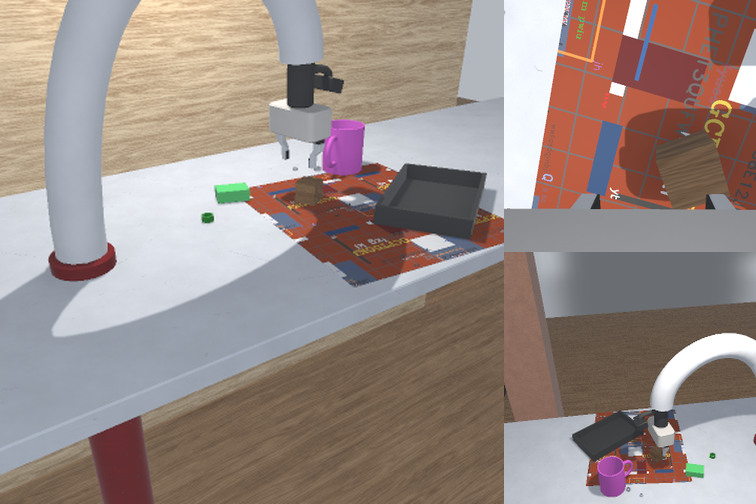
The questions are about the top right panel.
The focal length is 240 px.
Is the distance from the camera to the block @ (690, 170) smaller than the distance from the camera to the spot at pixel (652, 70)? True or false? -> true
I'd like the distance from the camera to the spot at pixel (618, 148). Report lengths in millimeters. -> 184 mm
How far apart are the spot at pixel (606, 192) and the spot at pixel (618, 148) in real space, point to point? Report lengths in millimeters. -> 39 mm
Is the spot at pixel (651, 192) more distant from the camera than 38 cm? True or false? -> false
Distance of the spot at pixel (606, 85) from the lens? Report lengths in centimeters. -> 17.7 cm
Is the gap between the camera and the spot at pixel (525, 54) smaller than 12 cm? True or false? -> false
